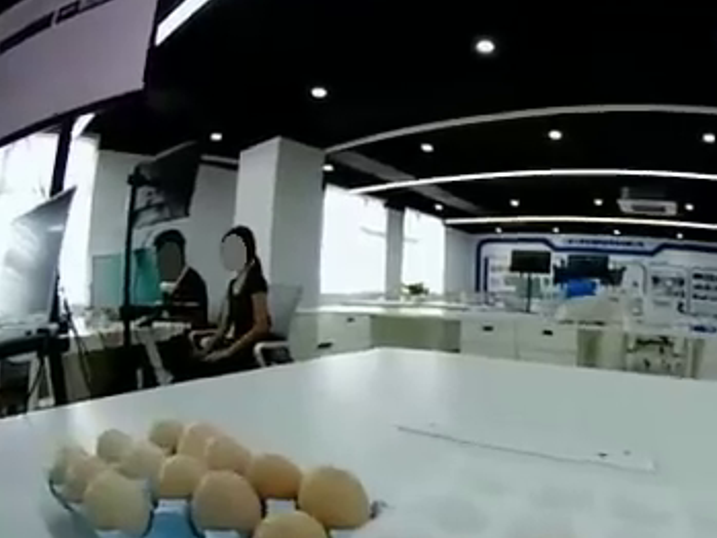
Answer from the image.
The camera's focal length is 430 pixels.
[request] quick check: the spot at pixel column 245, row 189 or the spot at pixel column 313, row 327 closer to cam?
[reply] the spot at pixel column 313, row 327
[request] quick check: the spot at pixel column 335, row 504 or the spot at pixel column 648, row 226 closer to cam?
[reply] the spot at pixel column 335, row 504
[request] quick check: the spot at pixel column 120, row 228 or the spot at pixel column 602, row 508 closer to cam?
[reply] the spot at pixel column 602, row 508
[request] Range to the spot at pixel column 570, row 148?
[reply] approximately 4.68 metres
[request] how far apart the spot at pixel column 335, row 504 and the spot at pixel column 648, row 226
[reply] approximately 6.63 metres
